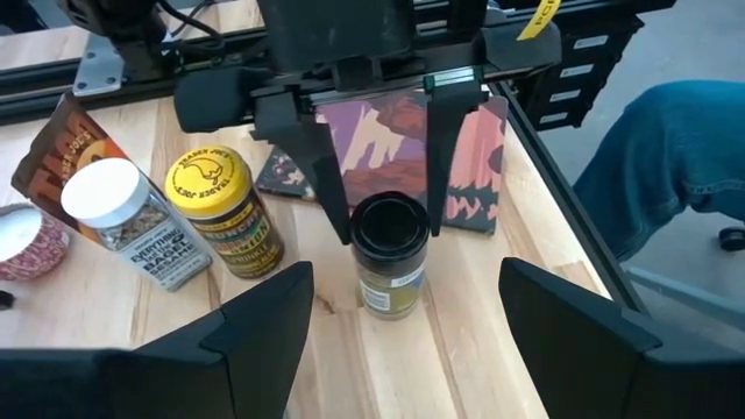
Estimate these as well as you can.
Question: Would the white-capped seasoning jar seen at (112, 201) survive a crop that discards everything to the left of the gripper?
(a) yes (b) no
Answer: b

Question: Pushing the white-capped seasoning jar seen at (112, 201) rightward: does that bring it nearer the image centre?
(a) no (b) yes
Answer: b

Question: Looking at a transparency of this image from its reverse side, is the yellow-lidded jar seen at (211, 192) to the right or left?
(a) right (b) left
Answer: a

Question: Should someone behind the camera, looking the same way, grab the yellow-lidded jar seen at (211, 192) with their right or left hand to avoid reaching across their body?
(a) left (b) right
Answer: a

